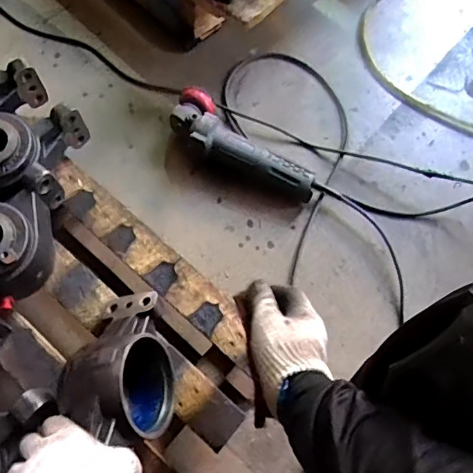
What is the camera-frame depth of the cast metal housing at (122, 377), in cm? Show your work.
Opposite edges: (120, 297), (120, 445)
Actual span across the view: about 17.1 cm
Apparent span = 445 - 297 = 148 px
Focal length: about 490 px
Depth = focal length * actual span / apparent span = 490 * 17.1 / 148 = 56.6 cm
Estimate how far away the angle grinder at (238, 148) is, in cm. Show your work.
Opposite edges: (178, 102), (309, 201)
Actual span across the view: about 26.7 cm
Apparent span = sqrt((309 - 178)^2 + (201 - 102)^2) = 164 px
Depth = focal length * actual span / apparent span = 490 * 26.7 / 164 = 79.8 cm
